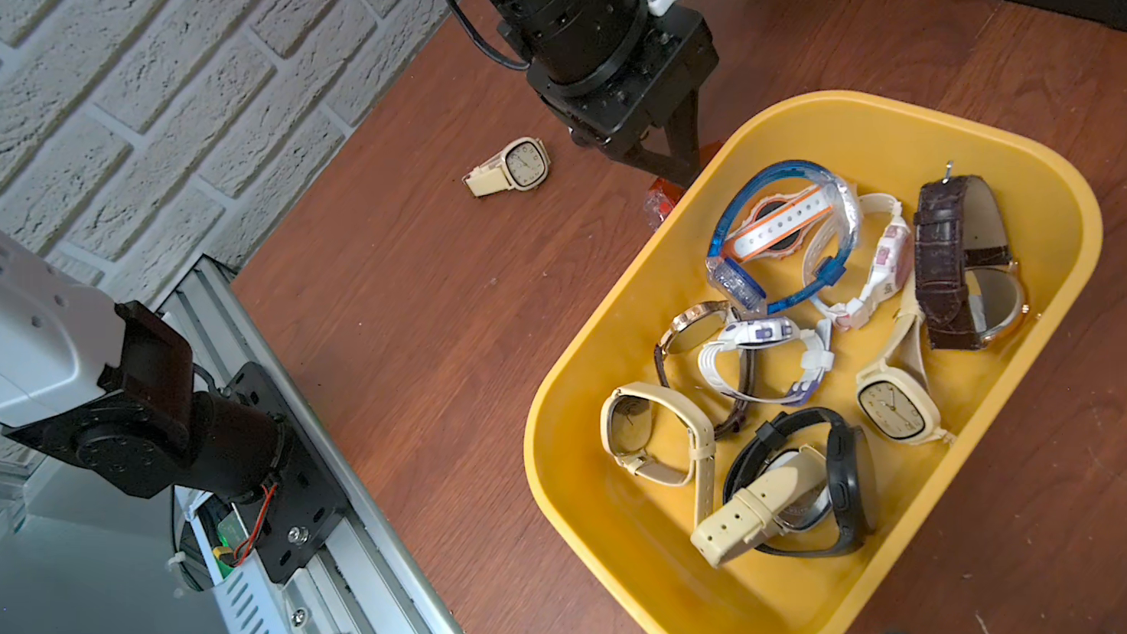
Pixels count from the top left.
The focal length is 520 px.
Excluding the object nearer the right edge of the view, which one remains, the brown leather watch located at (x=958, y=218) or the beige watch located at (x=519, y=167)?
the beige watch

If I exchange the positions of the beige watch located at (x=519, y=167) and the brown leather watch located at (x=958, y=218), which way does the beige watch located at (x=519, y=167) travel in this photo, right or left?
right

